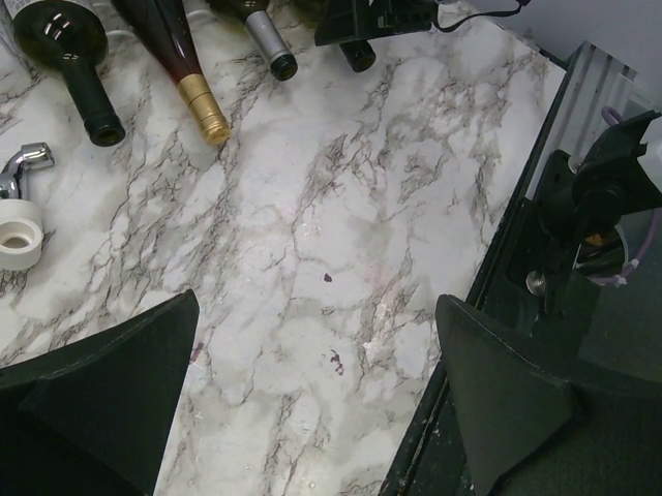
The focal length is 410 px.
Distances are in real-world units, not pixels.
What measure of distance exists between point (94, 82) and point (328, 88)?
0.796 ft

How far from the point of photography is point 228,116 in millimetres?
438

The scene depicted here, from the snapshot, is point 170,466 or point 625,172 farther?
point 625,172

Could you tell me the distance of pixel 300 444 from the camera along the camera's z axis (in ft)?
1.19

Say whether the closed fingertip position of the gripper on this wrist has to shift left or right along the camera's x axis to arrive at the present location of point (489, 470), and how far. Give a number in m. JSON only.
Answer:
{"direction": "right", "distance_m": 0.046}

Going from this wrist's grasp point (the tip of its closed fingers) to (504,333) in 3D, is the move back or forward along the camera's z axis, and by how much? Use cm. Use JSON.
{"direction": "back", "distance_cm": 4.4}

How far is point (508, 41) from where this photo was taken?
22.35 inches

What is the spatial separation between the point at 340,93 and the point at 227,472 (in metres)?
0.41

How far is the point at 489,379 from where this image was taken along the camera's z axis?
100 millimetres

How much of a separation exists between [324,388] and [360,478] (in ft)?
0.28

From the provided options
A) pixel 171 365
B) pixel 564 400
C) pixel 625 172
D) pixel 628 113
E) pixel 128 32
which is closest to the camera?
pixel 564 400

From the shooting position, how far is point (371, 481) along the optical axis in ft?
1.20

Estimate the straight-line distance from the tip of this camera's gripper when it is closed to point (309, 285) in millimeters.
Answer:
256

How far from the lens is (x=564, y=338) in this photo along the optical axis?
0.45 m

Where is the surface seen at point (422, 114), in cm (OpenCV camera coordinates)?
(10.8, -17.1, 49.7)

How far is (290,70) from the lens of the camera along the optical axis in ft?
1.38

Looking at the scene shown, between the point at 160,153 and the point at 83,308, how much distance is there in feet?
0.55

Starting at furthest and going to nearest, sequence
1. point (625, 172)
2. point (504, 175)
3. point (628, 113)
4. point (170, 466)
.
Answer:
point (628, 113), point (504, 175), point (625, 172), point (170, 466)

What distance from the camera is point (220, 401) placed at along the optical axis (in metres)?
0.36

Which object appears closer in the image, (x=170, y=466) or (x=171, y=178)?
(x=170, y=466)

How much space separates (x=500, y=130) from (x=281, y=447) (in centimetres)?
44.9

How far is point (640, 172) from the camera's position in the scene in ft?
1.14

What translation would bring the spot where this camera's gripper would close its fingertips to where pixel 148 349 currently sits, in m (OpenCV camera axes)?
(-0.044, 0.008, -0.038)

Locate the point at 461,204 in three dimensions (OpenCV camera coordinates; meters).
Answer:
(0.148, -0.057, 0.471)

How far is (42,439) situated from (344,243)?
363mm

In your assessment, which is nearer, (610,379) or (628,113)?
(610,379)

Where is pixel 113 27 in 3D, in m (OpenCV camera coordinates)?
(-0.230, -0.235, 0.417)
